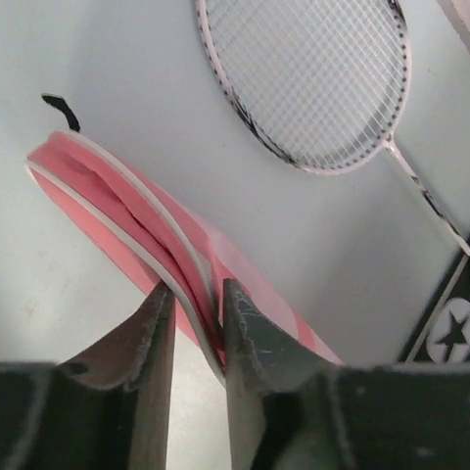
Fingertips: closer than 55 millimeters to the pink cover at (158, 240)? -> yes
